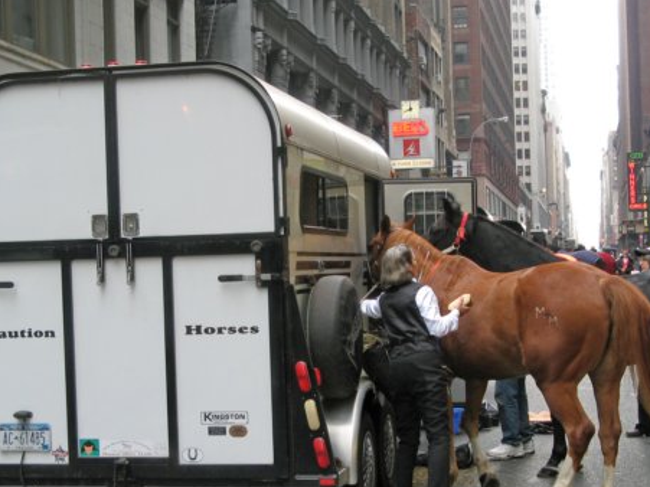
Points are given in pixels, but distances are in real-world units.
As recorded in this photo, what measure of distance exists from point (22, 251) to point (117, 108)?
3.74 ft

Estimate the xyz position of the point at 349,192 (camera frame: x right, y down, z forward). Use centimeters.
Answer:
(21, -43, 776)

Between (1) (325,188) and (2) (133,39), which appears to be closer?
(1) (325,188)

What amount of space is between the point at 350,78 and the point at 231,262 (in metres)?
38.4

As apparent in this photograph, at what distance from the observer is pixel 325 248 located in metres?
6.85

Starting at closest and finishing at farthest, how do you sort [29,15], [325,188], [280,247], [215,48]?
[280,247]
[325,188]
[29,15]
[215,48]

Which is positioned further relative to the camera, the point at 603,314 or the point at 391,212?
the point at 391,212

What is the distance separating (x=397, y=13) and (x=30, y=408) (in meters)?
54.2

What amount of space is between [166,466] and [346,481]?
1.17m

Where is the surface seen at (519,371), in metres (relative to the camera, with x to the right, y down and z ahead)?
(1.40, 0.92, 6.51)

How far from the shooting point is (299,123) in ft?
20.6

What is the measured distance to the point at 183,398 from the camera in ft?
19.4

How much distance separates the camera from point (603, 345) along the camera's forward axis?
6.16 metres

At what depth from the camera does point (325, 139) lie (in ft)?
22.7

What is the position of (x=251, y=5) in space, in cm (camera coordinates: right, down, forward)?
(-249, -808, 3119)

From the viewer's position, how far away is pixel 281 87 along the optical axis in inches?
1327

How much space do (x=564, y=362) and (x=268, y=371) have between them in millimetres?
2001

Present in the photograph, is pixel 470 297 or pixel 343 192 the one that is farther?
pixel 343 192

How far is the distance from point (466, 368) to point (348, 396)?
964 mm

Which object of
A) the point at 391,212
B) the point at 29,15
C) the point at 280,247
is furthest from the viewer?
the point at 29,15

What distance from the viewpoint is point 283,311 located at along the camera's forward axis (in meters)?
5.80

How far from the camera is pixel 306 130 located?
6.42 metres

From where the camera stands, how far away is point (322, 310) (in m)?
6.06
